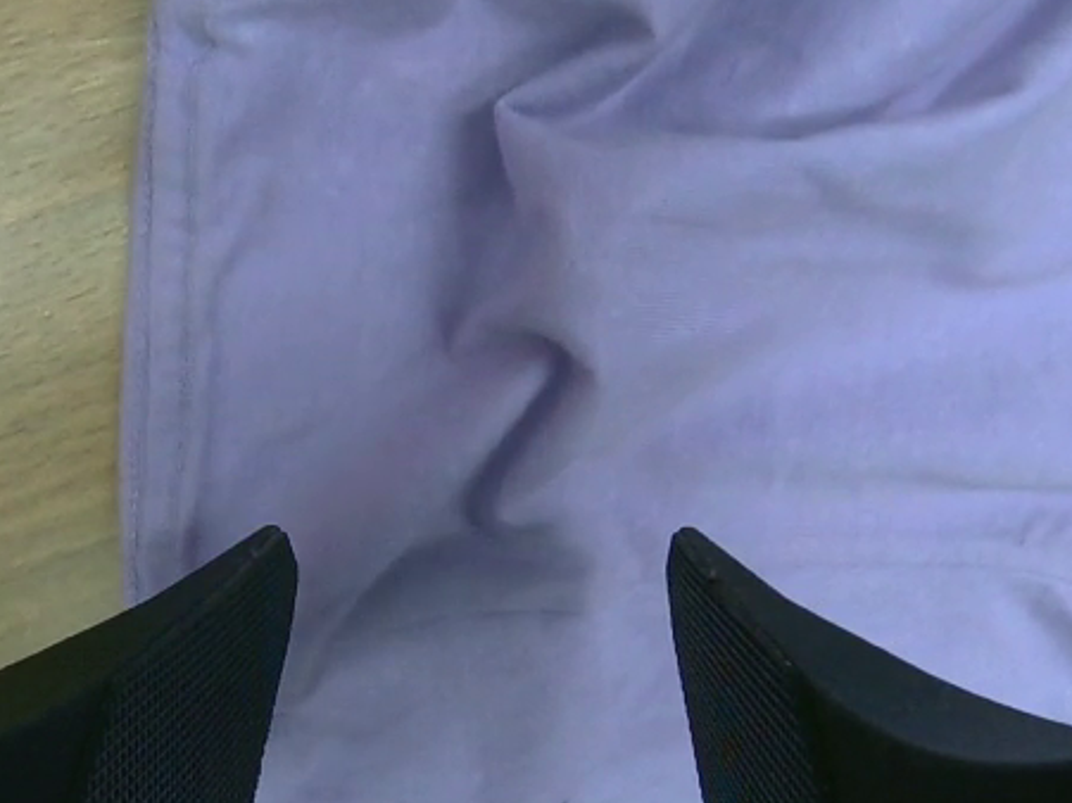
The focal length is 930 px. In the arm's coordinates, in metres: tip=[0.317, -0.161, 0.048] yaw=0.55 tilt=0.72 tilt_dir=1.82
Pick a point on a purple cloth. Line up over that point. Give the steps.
Purple cloth: pixel (797, 203)
Where the gripper would land: (440, 495)
Error right in the picture ≈ 0.064 m
Error up in the picture ≈ 0.055 m
Picture right, in the arm's axes = (cos(yaw), sin(yaw)) = (cos(0.55), sin(0.55)) = (0.853, 0.523)
Picture up, in the arm's axes = (-sin(yaw), cos(yaw)) = (-0.523, 0.853)
Move = error right * picture right + error up * picture up = 0.064 * (0.853, 0.523) + 0.055 * (-0.523, 0.853) = (0.026, 0.080) m
New position = tip + move = (0.317, -0.161) + (0.026, 0.080) = (0.343, -0.081) m
Length of the move = sqrt(0.026^2 + 0.080^2) = 0.084 m
Lined up before the move (within 0.02 m)? 0.084 >= 0.02, so no
